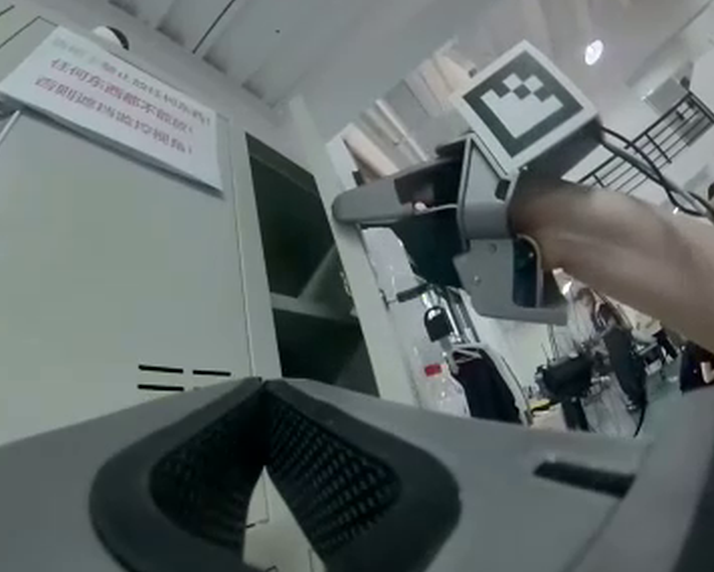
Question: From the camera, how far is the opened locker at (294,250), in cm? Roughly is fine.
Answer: 65 cm

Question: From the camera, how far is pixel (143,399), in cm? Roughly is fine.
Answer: 14 cm

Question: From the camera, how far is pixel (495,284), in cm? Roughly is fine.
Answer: 19 cm

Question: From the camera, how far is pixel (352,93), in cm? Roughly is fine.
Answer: 122 cm

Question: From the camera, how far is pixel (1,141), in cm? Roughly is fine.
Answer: 9 cm

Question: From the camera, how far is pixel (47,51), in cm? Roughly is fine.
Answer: 12 cm

